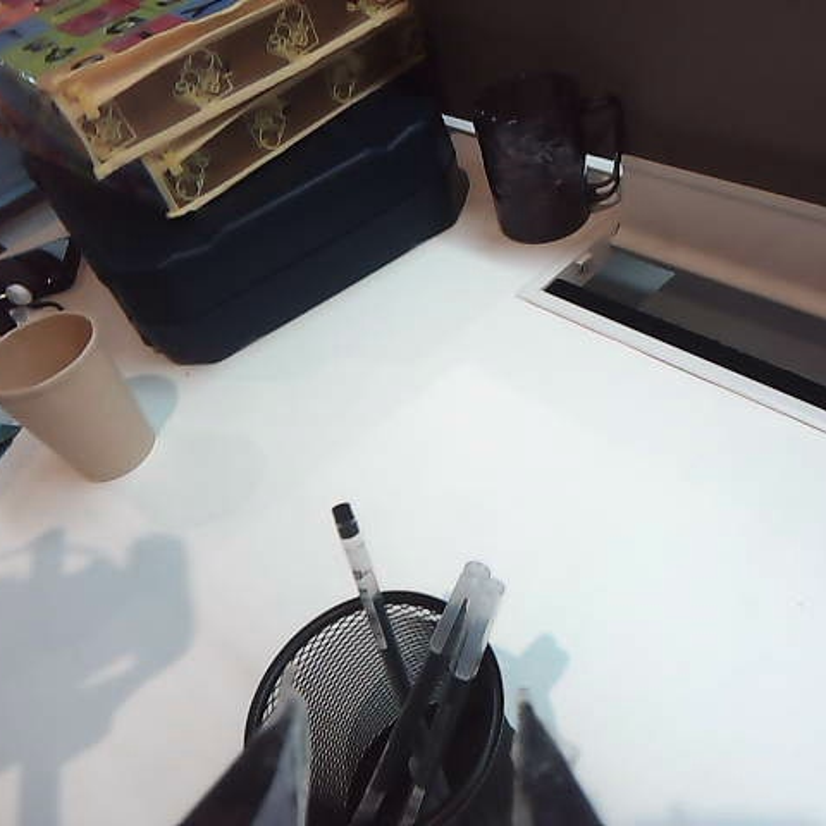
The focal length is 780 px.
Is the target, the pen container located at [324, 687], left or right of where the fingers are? left
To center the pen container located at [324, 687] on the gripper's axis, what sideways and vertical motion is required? left by 2.1 inches and down by 6.6 inches
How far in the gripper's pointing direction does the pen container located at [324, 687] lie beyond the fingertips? around 5.5 inches
